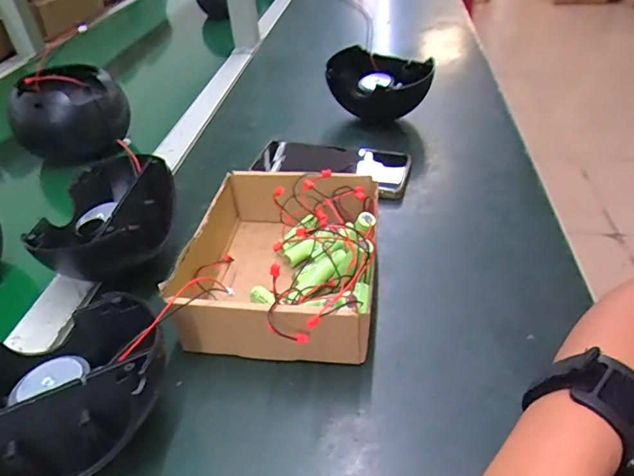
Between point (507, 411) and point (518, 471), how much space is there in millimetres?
93

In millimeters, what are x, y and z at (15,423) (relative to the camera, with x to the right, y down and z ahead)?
(-154, 95, 250)

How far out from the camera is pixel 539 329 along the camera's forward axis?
0.353m

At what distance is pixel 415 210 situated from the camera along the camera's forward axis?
476 mm

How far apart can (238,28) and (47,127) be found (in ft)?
1.460

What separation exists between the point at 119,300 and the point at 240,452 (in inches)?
4.73

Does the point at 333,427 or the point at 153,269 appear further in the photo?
the point at 153,269

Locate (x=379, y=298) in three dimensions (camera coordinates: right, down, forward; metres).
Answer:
(0.049, 0.048, 0.387)

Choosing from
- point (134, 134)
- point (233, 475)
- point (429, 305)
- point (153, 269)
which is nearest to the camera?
point (233, 475)

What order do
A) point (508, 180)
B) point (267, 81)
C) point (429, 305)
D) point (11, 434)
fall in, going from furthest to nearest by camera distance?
point (267, 81) > point (508, 180) > point (429, 305) > point (11, 434)

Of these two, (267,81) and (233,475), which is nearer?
(233,475)

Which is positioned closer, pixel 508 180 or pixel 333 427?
pixel 333 427

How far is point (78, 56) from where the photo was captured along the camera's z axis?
3.693 ft

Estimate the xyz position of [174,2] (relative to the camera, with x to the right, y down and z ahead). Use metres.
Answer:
(-0.503, -0.833, 1.726)

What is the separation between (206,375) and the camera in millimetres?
338

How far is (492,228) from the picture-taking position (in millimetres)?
446

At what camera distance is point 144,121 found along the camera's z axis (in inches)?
45.28

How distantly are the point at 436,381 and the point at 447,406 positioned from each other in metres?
0.021

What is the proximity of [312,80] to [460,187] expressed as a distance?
0.276m

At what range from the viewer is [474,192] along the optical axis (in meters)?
0.494

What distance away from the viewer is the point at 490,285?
38.8cm

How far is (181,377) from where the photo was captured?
1.097 ft

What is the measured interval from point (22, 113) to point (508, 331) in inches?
21.57
